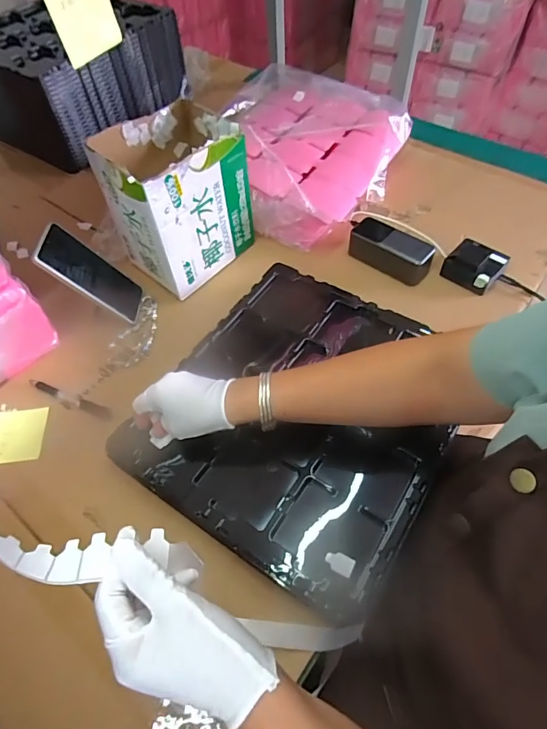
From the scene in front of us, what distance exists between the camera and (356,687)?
18.93 inches

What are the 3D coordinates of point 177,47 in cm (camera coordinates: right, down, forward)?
(-21.3, -70.6, 97.4)

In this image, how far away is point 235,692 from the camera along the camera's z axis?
256 mm

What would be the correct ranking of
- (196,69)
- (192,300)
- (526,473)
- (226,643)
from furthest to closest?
(196,69) > (192,300) > (526,473) > (226,643)

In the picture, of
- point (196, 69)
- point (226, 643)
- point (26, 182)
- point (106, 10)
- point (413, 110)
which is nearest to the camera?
point (226, 643)

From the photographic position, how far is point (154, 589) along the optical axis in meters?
0.275

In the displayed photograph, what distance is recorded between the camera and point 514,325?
361mm

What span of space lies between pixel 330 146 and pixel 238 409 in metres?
0.558

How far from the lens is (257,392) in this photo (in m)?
0.472

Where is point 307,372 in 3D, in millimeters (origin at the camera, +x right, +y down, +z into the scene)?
(36, 8, 469)

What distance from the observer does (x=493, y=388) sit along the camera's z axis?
1.236 ft

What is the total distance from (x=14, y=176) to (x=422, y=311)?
85.4 centimetres

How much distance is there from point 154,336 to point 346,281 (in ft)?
1.050

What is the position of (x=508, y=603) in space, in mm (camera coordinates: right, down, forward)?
(154, 156, 287)

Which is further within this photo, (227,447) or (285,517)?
(227,447)

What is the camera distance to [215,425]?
471 mm

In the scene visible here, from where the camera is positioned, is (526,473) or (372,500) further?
(372,500)

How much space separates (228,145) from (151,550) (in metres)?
0.522

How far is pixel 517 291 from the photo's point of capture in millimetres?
671

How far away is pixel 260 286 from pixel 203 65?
0.848 m

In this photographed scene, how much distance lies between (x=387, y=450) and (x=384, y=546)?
124 mm

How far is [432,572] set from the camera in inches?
15.36

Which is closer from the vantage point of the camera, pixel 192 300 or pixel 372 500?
pixel 372 500
